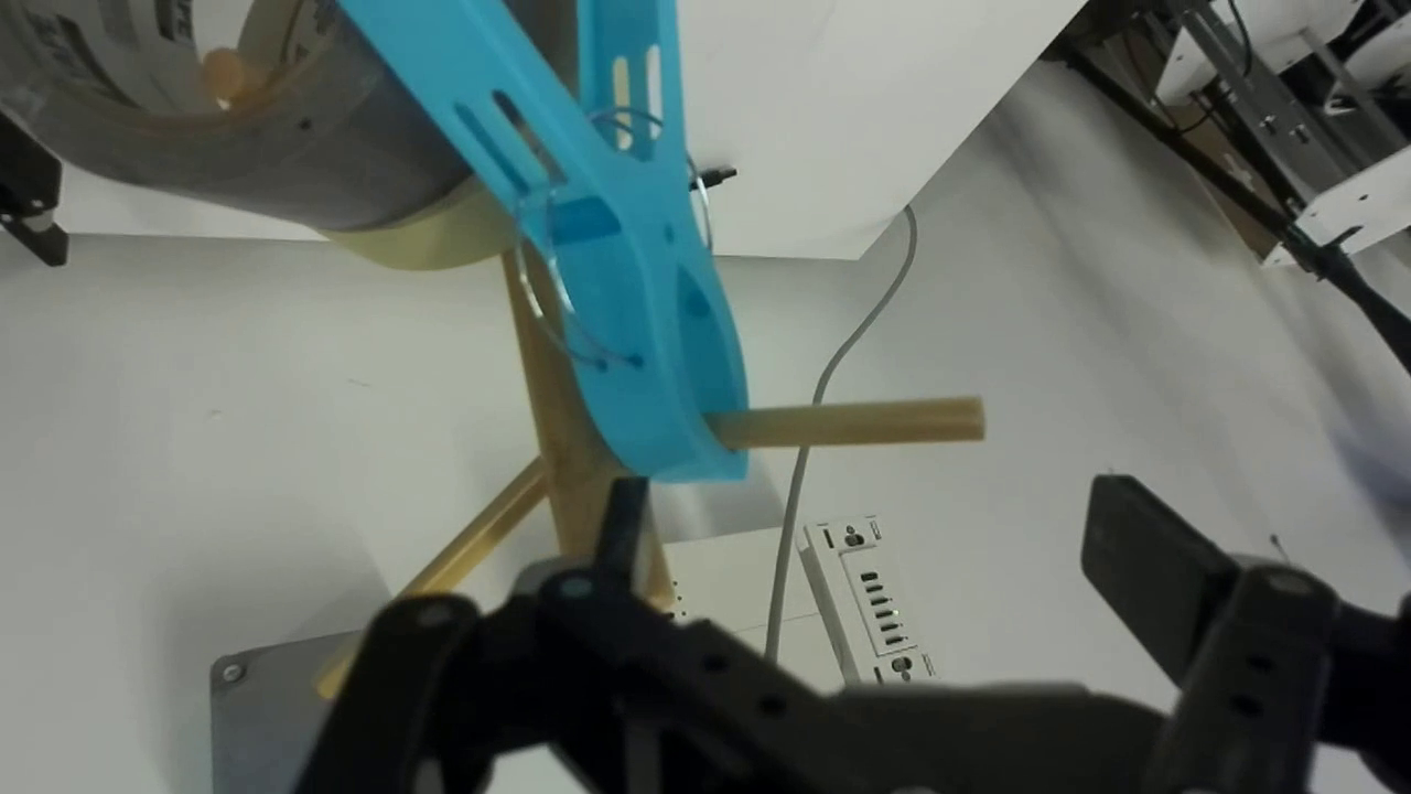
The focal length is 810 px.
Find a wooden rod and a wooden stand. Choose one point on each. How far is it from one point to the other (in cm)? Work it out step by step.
Wooden rod: at (918, 420), depth ~ 15.4 cm
Wooden stand: at (570, 475), depth ~ 19.0 cm
Gap across the image ~ 7.4 cm
Depth gap = 19.0 - 15.4 = 3.6 cm
Straight-line distance = sqrt(gap across the image**2 + depth gap**2) = sqrt(7.4**2 + 3.6**2) = 8.2 cm
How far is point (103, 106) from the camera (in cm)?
14.6
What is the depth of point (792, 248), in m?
0.73
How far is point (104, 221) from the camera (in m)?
0.50
